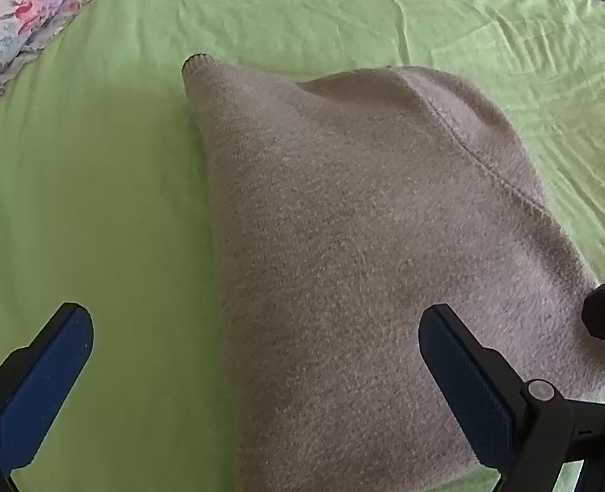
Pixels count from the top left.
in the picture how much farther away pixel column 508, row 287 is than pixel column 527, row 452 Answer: Estimated 5.5 inches.
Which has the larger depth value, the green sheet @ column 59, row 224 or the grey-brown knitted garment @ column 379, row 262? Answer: the green sheet
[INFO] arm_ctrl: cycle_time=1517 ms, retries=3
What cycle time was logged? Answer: 1517 ms
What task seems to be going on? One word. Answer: Folding
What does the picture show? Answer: A greyish-brown knitted garment lies on a green sheet, with dark gripper fingers at the lower edges and a bit of floral fabric in the top left corner.
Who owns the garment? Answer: The photo doesn't show who owns it, so I can't tell.
